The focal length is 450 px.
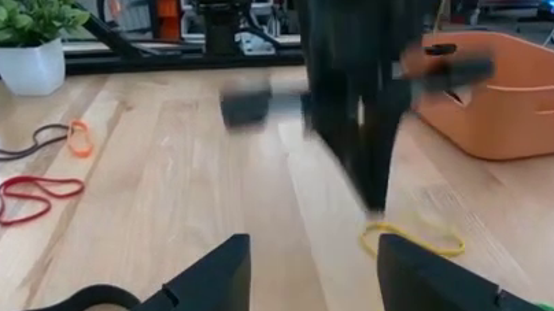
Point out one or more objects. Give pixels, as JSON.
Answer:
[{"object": "band", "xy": [412, 240]}]

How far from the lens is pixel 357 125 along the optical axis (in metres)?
0.290

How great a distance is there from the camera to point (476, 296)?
7.2cm

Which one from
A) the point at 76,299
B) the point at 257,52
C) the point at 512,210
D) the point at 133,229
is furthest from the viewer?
the point at 257,52

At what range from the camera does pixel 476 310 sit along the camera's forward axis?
0.067 m

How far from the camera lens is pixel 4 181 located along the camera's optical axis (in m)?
0.403

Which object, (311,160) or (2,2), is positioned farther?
(2,2)

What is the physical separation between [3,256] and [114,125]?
0.228 meters

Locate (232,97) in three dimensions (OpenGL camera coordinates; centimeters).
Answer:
(-2.8, 3.6, -28.0)

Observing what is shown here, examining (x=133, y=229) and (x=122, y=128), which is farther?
(x=122, y=128)

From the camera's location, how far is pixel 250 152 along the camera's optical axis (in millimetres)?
452

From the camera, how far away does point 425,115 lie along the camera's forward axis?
19.91 inches

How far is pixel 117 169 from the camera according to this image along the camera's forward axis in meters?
0.421

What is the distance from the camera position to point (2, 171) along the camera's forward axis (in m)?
0.419

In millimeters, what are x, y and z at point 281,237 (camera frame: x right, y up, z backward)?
(4, -61, -331)

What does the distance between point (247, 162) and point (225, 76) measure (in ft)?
0.884

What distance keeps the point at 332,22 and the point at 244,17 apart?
0.470 metres

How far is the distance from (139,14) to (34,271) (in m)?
2.427
